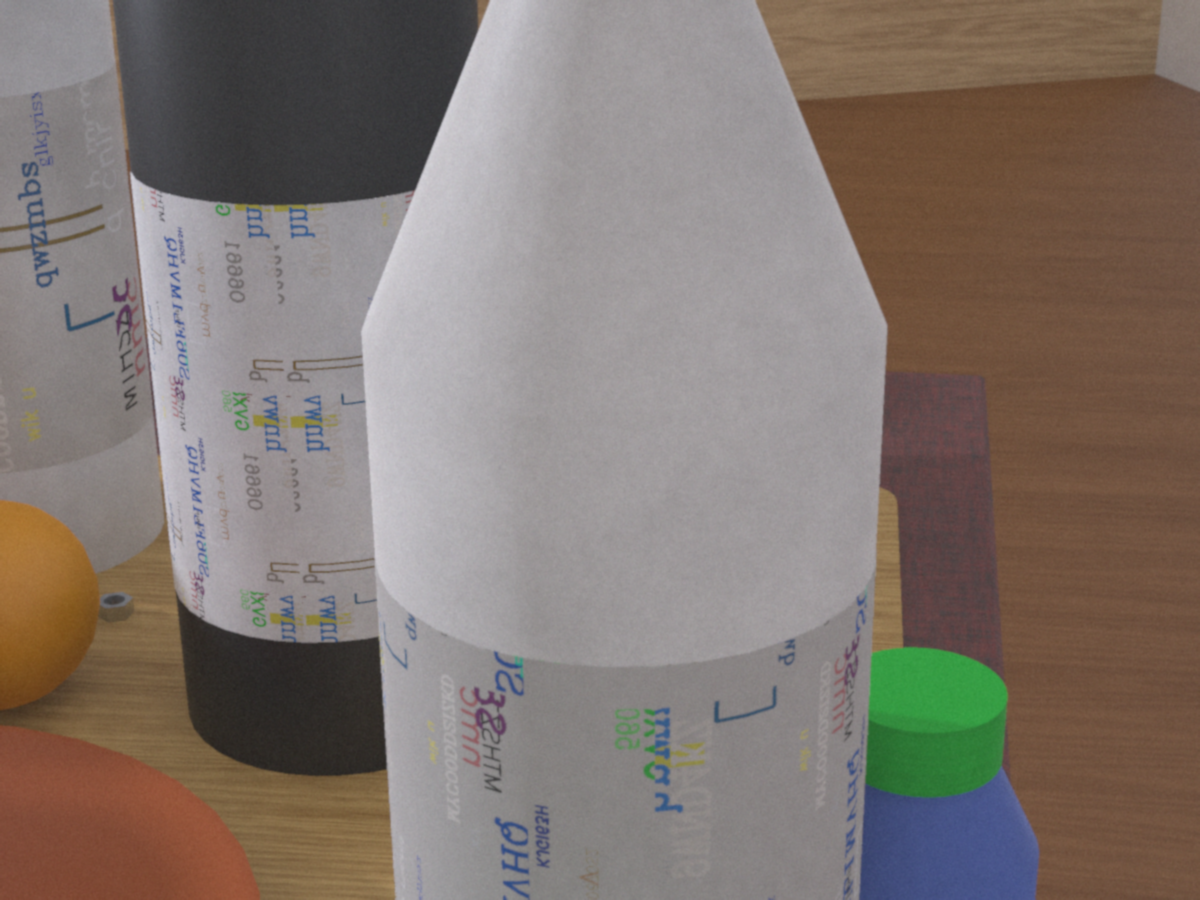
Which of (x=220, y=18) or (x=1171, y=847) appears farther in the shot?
(x=1171, y=847)

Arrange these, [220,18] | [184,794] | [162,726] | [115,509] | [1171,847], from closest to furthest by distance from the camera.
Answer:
1. [220,18]
2. [184,794]
3. [162,726]
4. [115,509]
5. [1171,847]

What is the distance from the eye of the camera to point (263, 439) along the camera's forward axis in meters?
0.479

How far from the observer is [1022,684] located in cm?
197.6

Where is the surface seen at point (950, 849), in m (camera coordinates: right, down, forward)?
(0.061, 0.069, 0.341)

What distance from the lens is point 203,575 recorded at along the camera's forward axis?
0.506 meters

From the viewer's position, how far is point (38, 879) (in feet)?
1.516

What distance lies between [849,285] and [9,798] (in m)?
0.298

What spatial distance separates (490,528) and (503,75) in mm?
60

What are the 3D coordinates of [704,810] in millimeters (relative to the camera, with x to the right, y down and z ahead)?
(15, 51, 276)

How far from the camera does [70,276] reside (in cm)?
59.0

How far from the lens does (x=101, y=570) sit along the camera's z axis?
628 millimetres

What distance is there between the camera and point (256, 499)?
0.487 metres

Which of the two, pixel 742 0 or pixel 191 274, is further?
pixel 191 274

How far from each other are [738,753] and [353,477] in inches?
8.96

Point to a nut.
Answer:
(115, 607)

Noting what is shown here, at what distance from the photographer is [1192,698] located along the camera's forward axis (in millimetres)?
1947

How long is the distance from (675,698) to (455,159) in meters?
0.079
